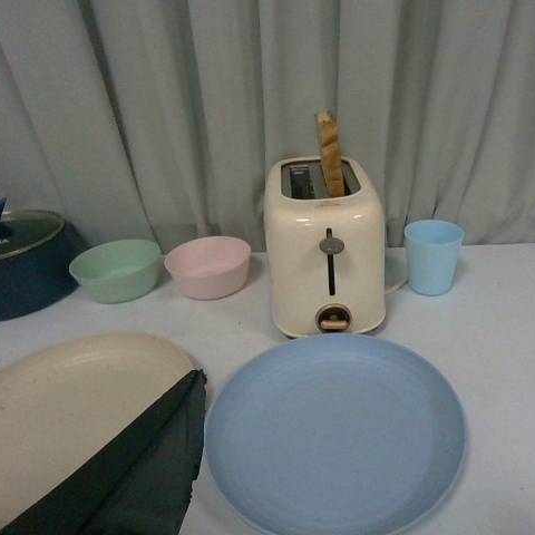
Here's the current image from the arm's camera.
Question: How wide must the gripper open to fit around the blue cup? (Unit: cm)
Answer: around 6.6 centimeters

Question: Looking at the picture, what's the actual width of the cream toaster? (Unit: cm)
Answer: around 12.4 centimeters

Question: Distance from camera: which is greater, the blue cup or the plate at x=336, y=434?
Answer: the blue cup

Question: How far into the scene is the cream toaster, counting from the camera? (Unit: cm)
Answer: around 43.0 centimeters

